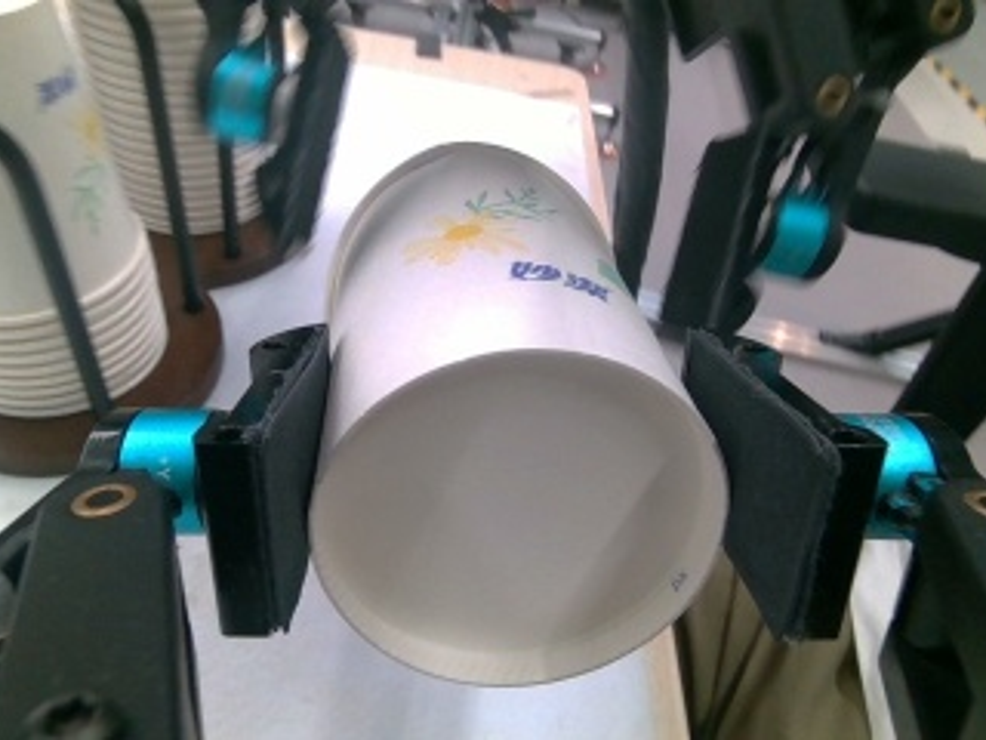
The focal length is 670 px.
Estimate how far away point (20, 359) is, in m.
0.206
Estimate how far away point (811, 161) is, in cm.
12.0
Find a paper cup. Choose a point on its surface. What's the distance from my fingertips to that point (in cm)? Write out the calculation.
Where the fingertips would meet: at (504, 414), depth ~ 11.4 cm
Paper cup: at (522, 501), depth ~ 8.2 cm
Ahead = object depth - fingertip depth = 8.2 - 11.4 = -3.2 cm
Right of the fingertips ~ 0.0 cm
Down from the fingertips ~ 0.9 cm
Distance = sqrt(ahead**2 + right**2 + down**2) = sqrt((-3.2)**2 + 0.0**2 + 0.9**2) = 3.3 cm
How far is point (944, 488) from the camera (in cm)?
6.8
